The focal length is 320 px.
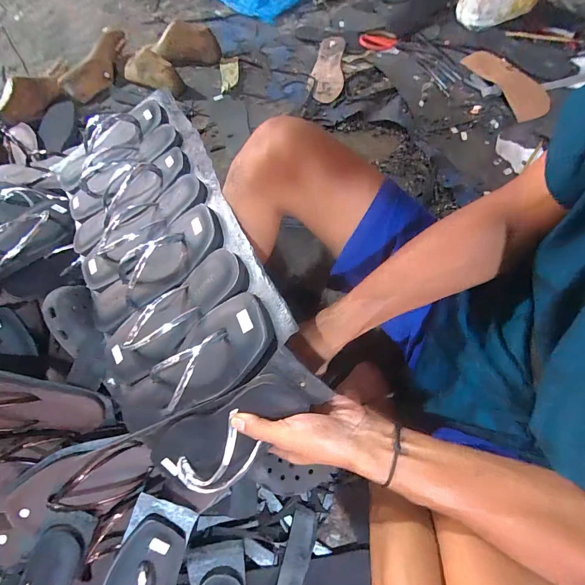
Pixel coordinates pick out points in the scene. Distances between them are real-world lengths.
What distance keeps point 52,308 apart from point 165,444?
10.06 inches

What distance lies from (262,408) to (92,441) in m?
0.320

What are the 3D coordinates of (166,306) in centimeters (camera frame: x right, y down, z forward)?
(-15.5, 1.8, 39.2)

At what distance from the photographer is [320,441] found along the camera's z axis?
0.920 feet

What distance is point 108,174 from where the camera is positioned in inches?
20.97

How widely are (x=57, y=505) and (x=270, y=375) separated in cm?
38.1

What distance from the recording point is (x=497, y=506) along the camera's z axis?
25.8 cm

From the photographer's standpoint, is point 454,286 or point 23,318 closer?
point 454,286

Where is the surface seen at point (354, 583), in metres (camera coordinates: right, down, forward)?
(0.087, 0.411, 0.440)

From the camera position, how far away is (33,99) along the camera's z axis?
2.522 feet

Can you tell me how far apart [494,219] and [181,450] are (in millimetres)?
410

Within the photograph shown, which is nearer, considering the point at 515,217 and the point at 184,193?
the point at 515,217

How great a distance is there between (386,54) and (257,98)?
372 mm

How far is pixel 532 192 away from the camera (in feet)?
0.921

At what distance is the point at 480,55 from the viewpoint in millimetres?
856

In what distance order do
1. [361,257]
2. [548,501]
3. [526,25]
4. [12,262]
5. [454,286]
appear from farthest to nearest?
[526,25], [12,262], [361,257], [454,286], [548,501]

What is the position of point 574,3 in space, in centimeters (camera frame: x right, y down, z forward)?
(73.6, -75.3, 87.8)

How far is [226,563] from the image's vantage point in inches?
17.15

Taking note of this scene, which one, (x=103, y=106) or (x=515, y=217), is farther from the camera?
(x=103, y=106)

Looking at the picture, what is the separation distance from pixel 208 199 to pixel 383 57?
756mm

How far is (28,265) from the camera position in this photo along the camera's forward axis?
505 mm

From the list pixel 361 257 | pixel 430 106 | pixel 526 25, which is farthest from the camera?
pixel 526 25

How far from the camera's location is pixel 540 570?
249mm
